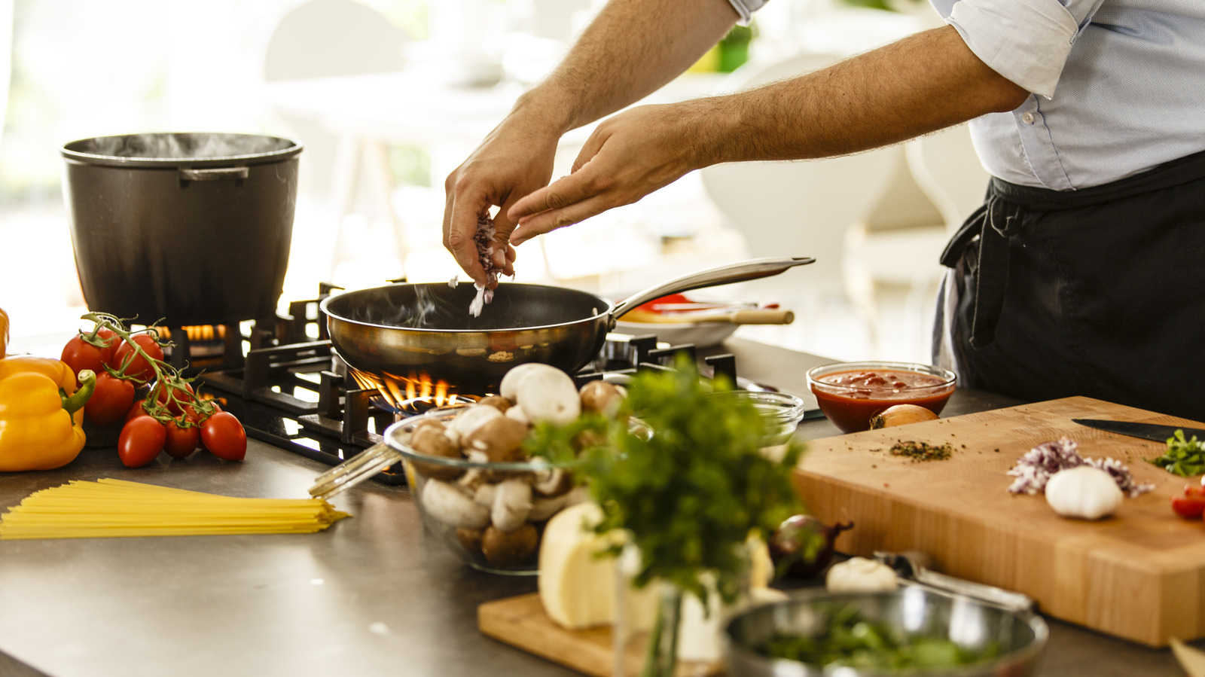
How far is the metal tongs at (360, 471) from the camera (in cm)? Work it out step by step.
Edge pixels: (311, 495), (394, 450)
Real span ≈ 7.5 cm
Span in pixels = √((394 − 311)² + (495 − 450)²) = 94 px
Focal length ≈ 2420 px
Distance from the camera = focal length × real span / span in pixels = 2420 × 7.5 / 94 = 193.1 cm
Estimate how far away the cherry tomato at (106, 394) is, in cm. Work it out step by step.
Edge pixels: (119, 378), (101, 426)
Real span ≈ 4.5 cm
Span in pixels = √((119 − 101)² + (426 − 378)²) = 51 px
Distance from the camera = focal length × real span / span in pixels = 2420 × 4.5 / 51 = 213.5 cm
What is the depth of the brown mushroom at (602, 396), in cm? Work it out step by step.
Edge pixels: (579, 395), (625, 395)
Real span ≈ 3.4 cm
Span in pixels = 625 − 579 = 46 px
Distance from the camera = focal length × real span / span in pixels = 2420 × 3.4 / 46 = 178.9 cm
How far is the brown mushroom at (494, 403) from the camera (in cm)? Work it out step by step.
Edge pixels: (477, 403), (515, 403)
Real span ≈ 2.8 cm
Span in pixels = 515 − 477 = 38 px
Distance from the camera = focal length × real span / span in pixels = 2420 × 2.8 / 38 = 178.3 cm
